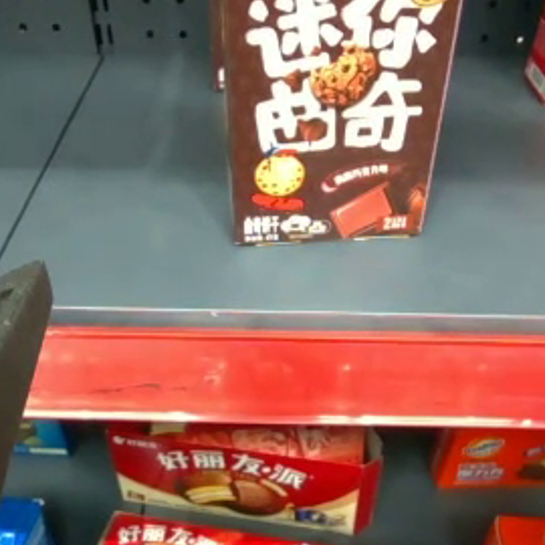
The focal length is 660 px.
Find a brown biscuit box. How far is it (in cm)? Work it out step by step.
Pixel: (342, 13)
Edges: (227, 93), (445, 93)
Size in pixels = 445 − 227 = 218 px
True size ≈ 8.8 cm
Depth = focal length × true size ÷ size in pixels = 660 × 8.8 ÷ 218 = 26.6 cm
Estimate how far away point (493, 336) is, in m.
0.266
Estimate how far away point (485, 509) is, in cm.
64.3
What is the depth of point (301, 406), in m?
0.272
